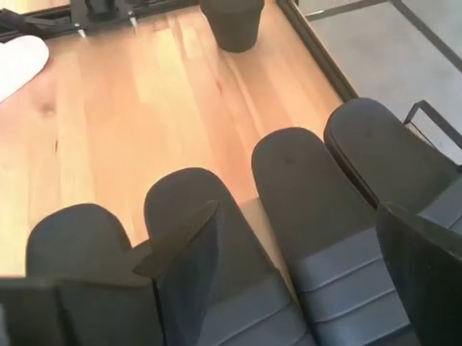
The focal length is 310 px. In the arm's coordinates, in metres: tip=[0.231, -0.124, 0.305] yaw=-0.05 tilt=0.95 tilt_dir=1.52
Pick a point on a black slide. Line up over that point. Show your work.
Black slide: at (253, 317)
Where the gripper would land: (287, 295)
Gap right in the image ≈ -0.021 m
Gap up in the image ≈ -0.014 m
Image right, in the arm's axes = (cos(yaw), sin(yaw)) = (cos(-0.05), sin(-0.05)) = (0.999, -0.050)
Image up, in the arm's axes = (-sin(yaw), cos(yaw)) = (0.050, 0.999)
Move = gap right × image right + gap up × image up = -0.021 × (0.999, -0.050) + (-0.014) × (0.050, 0.999) = (-0.022, -0.013) m
New position = tip + move = (0.231, -0.124) + (-0.022, -0.013) = (0.209, -0.137) m
Distance to move = √((-0.022)² + (-0.013)²) = 0.026 m
Already lined up (within 0.02 m)? 0.026 ≥ 0.02, so no
